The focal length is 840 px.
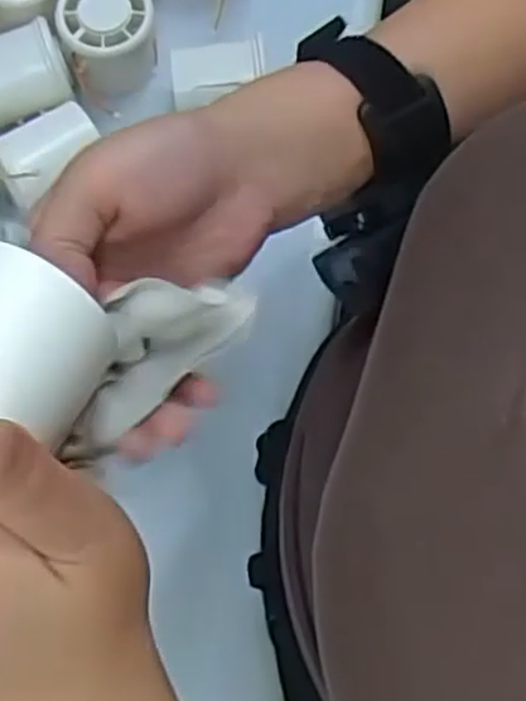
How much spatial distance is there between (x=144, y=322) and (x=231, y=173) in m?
0.06

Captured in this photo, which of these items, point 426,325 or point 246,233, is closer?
point 426,325

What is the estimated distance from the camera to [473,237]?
21.9cm

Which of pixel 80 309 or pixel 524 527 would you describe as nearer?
pixel 524 527

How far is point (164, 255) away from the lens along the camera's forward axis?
27.4 centimetres

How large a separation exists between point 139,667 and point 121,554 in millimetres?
30

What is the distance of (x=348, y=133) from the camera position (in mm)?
287

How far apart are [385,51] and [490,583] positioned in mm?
195

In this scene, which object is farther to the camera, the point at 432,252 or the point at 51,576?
the point at 432,252

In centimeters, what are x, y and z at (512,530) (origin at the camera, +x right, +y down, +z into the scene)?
(5.0, 3.6, 18.0)

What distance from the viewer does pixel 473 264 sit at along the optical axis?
214mm

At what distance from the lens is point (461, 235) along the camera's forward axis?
0.733ft

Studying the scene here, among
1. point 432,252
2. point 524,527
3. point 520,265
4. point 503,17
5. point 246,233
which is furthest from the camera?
point 503,17

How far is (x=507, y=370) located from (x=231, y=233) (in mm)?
110

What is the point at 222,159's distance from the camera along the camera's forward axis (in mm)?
258

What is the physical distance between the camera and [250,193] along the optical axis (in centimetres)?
27.2

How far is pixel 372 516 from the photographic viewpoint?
0.21m

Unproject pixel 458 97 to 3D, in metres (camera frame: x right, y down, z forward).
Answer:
(0.073, -0.095, 0.310)

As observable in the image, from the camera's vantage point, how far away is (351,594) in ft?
0.68

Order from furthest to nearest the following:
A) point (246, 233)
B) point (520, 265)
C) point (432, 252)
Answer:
1. point (246, 233)
2. point (432, 252)
3. point (520, 265)

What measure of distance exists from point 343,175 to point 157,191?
0.08m

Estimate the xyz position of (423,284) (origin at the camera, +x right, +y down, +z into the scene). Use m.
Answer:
(0.043, -0.018, 0.228)

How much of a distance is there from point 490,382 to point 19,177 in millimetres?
315
